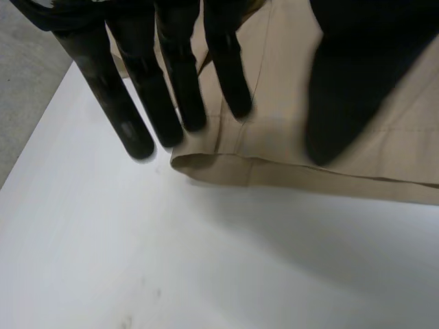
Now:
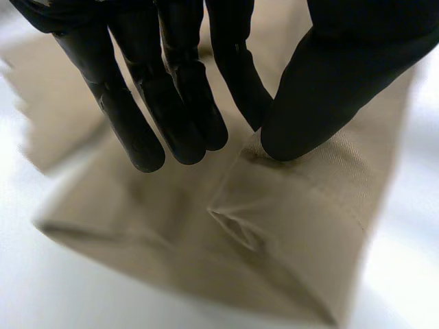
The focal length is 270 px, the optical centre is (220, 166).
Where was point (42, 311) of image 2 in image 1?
[232, 288]
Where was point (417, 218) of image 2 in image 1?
out of view
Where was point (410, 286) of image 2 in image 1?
out of view
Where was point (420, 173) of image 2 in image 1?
out of view
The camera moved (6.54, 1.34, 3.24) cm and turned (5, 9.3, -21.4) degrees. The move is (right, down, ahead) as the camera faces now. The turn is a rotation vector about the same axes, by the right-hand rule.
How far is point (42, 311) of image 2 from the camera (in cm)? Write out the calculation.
Same point in image 1: (232, 288)
Lens distortion: small
Without the rotation = (232, 288) rotated by (-5, -9.3, 21.4) degrees = (135, 307)
Disparity in x = 135 - 42 = 93 px
Pixels from centre = 135 - 220 = -85 px
Depth = (focal length * move right - pixels from centre * move ahead) / disparity = (270 * 6.54 - (-85) * 3.24) / 93 = (1765.8 - (-275.4)) / 93 = 2041.2 / 93 = 21.9 cm
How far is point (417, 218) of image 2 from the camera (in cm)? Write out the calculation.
Same point in image 1: out of view, so can't triangulate
Depth by eye: about 23.9 cm
